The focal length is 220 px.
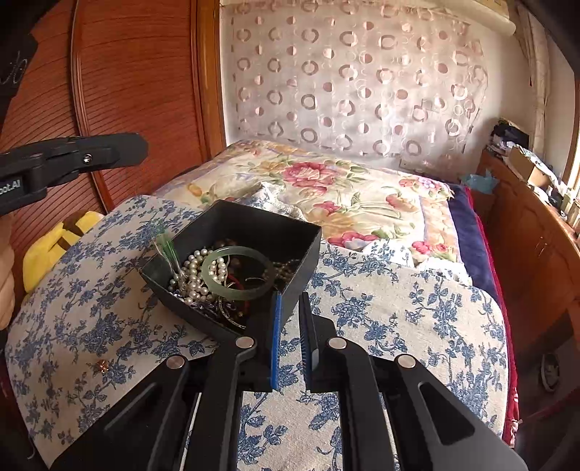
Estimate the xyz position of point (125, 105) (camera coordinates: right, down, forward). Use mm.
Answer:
(-696, -592, 618)

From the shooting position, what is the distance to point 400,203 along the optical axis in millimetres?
894

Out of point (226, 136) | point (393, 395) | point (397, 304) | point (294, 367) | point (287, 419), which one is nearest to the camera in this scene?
point (393, 395)

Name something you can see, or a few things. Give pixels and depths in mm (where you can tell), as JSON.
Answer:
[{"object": "black box", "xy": [290, 232], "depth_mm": 226}, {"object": "blue-flowered cloth", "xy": [398, 319], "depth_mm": 195}, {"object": "jade bangle", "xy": [237, 271]}, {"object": "pearl string", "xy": [192, 275]}]

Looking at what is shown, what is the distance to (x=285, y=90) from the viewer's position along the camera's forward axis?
5.383ft

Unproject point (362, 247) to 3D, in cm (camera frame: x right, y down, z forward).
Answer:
(22.3, 1.0, 65.3)

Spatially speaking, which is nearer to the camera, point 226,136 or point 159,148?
point 159,148

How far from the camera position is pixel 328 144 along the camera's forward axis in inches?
73.26

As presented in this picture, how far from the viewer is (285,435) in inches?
4.82

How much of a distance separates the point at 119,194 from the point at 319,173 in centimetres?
96.6

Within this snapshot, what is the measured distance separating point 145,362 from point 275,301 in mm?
163

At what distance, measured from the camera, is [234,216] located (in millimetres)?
248

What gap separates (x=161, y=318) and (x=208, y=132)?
4.296ft

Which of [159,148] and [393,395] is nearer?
[393,395]

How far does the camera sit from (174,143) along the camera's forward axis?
0.991m

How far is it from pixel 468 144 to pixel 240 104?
84.38 inches

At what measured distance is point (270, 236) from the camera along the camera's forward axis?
0.783 feet

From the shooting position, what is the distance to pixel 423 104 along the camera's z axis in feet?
4.230
